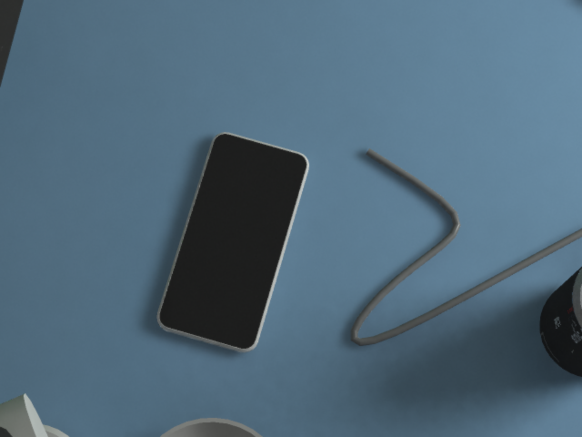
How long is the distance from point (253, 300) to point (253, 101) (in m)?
0.16

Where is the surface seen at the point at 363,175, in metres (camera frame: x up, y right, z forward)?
(0.033, 0.055, 1.001)

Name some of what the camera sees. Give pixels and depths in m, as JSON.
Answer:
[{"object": "phone", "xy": [233, 242], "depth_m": 0.975}]

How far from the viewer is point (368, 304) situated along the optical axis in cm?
97.0

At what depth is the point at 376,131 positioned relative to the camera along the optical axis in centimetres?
101.1

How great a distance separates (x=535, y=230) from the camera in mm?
994

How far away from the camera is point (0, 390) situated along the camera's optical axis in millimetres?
949

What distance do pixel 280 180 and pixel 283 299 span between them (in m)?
0.09

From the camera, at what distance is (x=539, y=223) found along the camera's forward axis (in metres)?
1.00

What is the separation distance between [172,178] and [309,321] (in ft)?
0.50

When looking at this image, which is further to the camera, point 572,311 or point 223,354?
point 223,354

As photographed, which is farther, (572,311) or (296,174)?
(296,174)

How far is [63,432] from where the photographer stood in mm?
912

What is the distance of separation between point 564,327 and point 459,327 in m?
0.10

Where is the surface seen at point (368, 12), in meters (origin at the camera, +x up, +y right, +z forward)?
(0.164, 0.062, 1.037)

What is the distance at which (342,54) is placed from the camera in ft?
3.37

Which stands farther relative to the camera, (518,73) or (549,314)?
(518,73)

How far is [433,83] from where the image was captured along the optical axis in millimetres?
1023
